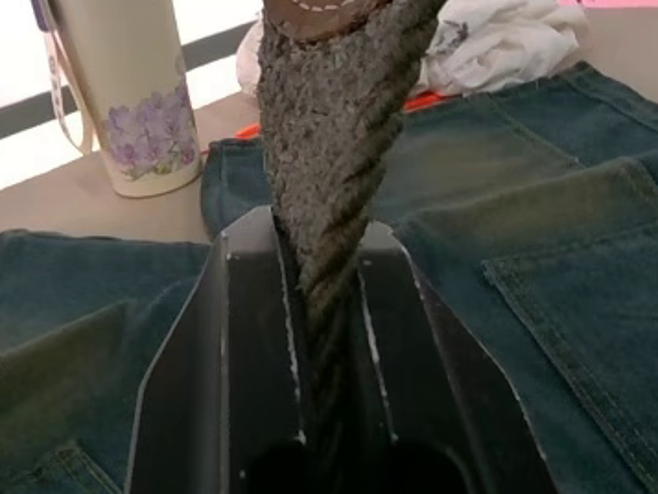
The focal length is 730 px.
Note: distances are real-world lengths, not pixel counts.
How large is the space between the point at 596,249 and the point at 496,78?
225 millimetres

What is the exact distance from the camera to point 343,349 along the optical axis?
0.07 meters

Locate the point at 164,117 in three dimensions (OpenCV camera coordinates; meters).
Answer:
(-0.107, -0.084, 0.459)

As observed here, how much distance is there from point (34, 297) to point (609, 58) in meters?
0.46

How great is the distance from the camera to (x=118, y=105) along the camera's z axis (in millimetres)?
445

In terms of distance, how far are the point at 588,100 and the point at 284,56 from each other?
0.45 m

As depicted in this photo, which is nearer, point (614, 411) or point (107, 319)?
point (614, 411)

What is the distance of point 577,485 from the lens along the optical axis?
22.9 centimetres

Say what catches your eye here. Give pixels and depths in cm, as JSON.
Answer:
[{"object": "belt", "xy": [360, 58], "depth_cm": 7.2}]

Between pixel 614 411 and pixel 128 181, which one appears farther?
pixel 128 181

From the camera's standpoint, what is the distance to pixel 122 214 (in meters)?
0.46

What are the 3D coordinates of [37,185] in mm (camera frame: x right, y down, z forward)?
(-224, -47, 535)

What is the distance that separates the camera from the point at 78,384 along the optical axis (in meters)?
0.30

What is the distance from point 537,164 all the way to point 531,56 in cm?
15.1

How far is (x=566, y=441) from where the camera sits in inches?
9.63

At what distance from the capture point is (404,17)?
6.9 centimetres

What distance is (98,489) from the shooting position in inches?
10.09
